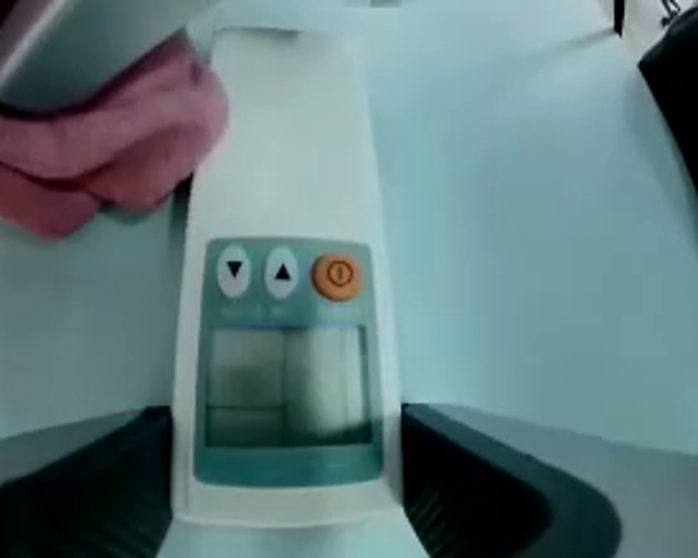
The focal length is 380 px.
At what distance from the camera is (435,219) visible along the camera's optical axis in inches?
5.28

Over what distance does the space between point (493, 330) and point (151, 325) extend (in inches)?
4.25

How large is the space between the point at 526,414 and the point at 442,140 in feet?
0.341

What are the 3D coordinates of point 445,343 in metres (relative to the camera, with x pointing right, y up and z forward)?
(0.031, -0.021, 0.123)

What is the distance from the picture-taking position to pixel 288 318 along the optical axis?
0.313 ft

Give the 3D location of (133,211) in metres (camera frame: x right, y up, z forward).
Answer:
(-0.066, 0.020, 0.104)

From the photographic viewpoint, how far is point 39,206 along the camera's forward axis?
98 mm

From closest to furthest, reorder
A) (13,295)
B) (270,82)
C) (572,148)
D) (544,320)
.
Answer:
(13,295) < (270,82) < (544,320) < (572,148)

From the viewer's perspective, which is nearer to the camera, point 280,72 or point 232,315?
point 232,315

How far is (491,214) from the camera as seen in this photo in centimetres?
14.2

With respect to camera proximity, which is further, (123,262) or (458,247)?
(458,247)

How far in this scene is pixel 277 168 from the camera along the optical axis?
0.348 ft

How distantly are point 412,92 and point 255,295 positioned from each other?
111 mm

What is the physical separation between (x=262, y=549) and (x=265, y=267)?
77 millimetres

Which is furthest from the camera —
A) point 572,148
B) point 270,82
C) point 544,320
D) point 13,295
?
point 572,148

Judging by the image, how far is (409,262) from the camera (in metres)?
0.127

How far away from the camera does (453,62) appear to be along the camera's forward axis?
16.2 cm

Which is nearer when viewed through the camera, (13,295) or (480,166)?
(13,295)

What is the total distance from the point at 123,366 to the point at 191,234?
0.138ft

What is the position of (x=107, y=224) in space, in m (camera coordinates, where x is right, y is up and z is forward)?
(-0.074, 0.015, 0.102)

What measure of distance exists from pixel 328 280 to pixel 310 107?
0.058 metres

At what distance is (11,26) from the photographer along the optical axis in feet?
0.190

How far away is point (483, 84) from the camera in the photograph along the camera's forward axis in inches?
6.42
